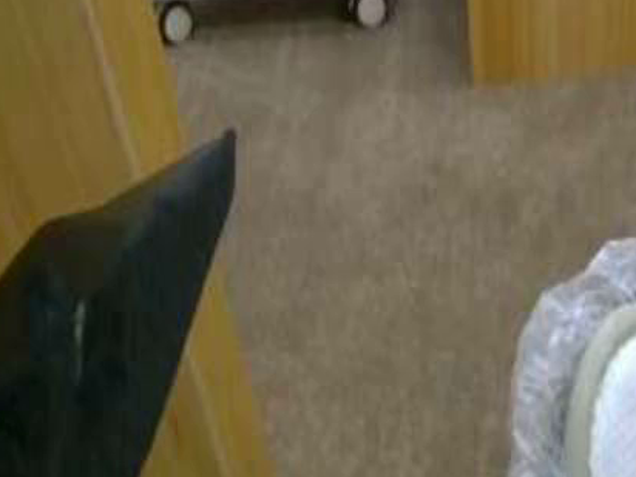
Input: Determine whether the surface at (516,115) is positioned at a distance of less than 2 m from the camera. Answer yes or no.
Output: yes
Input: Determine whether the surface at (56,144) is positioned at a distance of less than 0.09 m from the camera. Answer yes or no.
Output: no
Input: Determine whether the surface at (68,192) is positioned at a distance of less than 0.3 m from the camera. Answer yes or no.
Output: yes
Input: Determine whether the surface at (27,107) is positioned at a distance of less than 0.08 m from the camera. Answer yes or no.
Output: no
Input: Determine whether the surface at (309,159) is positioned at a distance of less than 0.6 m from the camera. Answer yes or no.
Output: no
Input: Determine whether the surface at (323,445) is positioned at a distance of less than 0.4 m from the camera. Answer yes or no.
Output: no
